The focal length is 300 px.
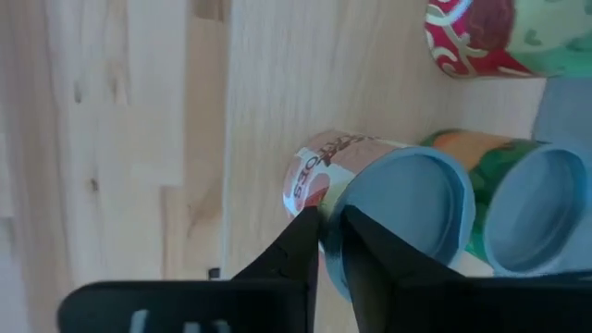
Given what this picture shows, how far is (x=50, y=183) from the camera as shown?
24.4 cm

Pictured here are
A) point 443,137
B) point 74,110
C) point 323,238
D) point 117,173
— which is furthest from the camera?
point 117,173

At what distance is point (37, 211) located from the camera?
0.808 ft

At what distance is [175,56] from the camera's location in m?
0.250

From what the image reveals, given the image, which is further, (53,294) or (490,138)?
(53,294)

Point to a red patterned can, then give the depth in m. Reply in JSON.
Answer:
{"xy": [481, 42], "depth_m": 0.135}

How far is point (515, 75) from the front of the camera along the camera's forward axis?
138mm

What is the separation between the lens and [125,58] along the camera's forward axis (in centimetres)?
23.9

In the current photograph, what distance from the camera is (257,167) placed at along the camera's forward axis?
145mm

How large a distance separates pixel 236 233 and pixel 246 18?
0.100 metres

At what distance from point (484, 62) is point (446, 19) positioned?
0.096 feet

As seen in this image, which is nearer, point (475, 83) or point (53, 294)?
point (475, 83)

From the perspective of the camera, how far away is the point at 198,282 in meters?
0.034

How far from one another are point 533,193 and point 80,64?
0.309m

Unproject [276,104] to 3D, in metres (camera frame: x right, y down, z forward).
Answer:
(-0.011, -0.030, 0.139)

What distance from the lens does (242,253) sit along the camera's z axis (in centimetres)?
15.3

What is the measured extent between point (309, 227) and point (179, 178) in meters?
0.225

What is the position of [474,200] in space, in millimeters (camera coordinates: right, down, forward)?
(74, 14, 125)
